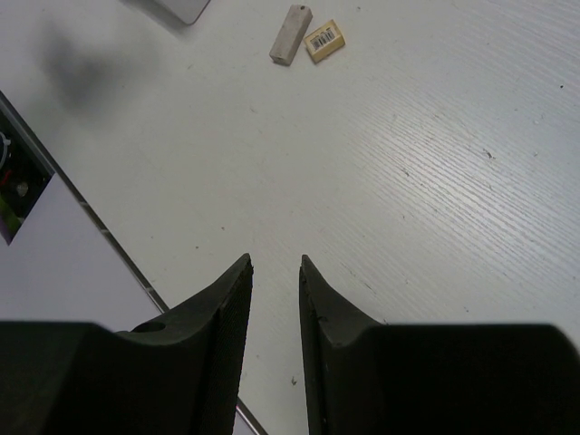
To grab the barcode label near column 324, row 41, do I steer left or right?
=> Right.
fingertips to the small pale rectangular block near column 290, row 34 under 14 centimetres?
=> Nope.
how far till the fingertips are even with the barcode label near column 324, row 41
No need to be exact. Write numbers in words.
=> Twenty-five centimetres.
